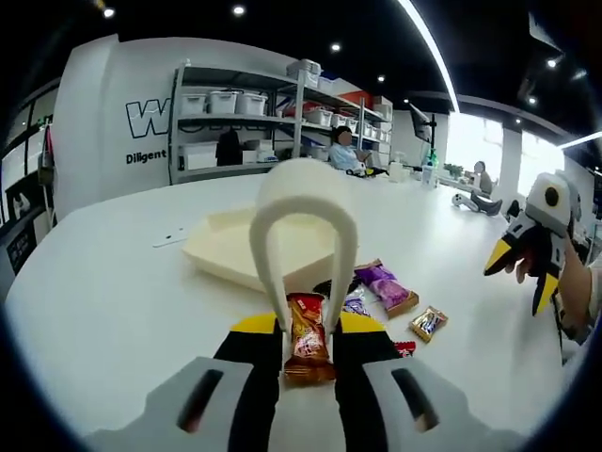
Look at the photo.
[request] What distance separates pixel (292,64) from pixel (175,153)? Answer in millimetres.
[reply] Somewhere around 2040 millimetres.
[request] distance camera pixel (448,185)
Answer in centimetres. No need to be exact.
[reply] Roughly 253 centimetres.
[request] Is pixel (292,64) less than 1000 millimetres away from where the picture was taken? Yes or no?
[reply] no
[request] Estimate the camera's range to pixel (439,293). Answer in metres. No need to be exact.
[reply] Somewhere near 0.19 metres.
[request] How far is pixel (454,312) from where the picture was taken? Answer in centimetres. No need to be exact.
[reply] Looks like 16 centimetres.
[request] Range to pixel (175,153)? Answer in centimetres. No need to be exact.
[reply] About 146 centimetres.
